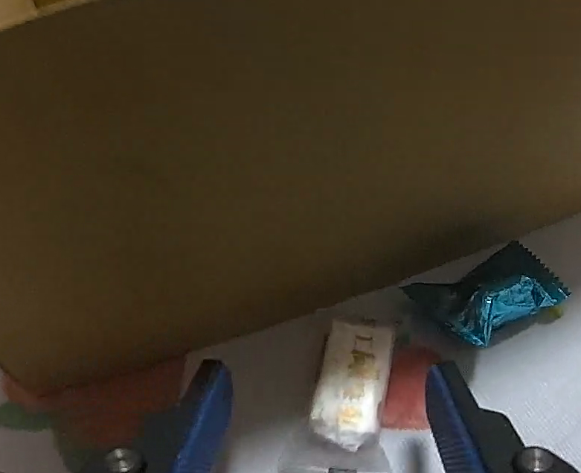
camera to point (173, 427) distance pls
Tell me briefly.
Measured from the camera, point (173, 427) is 8.4cm away.
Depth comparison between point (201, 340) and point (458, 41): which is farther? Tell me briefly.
When point (201, 340) and point (458, 41) are compared by camera distance, the farther is point (201, 340).
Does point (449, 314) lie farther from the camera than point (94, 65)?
Yes
